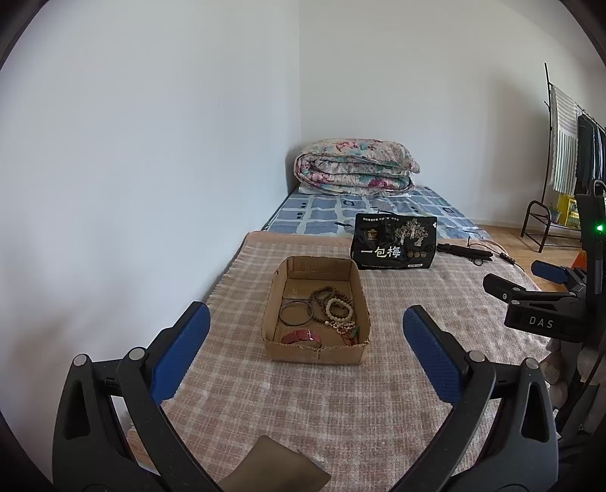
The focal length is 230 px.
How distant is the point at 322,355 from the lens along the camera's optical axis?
324 mm

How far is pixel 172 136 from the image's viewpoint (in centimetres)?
35.4

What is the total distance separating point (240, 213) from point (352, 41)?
5.320ft

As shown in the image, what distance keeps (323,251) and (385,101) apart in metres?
1.424

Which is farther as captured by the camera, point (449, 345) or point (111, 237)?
point (111, 237)

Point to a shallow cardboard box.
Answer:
(316, 352)

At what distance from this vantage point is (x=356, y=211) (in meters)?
1.052

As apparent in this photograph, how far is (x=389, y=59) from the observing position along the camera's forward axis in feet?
4.254

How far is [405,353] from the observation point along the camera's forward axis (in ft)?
1.153

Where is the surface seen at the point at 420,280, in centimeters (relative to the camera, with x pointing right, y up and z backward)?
(30.3, -10.7, -54.6)

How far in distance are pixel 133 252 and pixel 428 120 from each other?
1945 mm

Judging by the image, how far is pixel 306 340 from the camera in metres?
0.334

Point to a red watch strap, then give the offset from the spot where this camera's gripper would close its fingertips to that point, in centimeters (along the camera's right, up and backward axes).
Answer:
(300, 336), offset (-0.5, -11.4, -20.4)

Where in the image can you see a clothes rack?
(548, 139)

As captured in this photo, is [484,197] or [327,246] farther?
[484,197]

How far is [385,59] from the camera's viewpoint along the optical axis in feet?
4.263

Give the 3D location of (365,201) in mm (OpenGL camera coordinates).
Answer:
(337, 209, -1252)

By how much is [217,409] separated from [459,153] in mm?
2120

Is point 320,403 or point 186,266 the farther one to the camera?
point 186,266

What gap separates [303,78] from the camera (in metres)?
1.464
